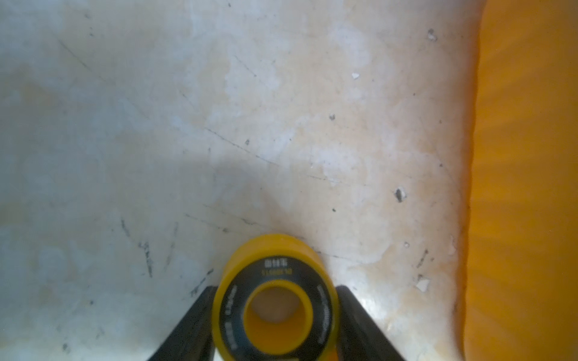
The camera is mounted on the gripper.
Give me the depth of the point at 464,310.
Answer: 4.1 inches
Find the distance between the point at 213,300 and the camera.
Answer: 3.0 inches
how far away is the point at 175,174 from the camera in this shot
Answer: 3.9 inches
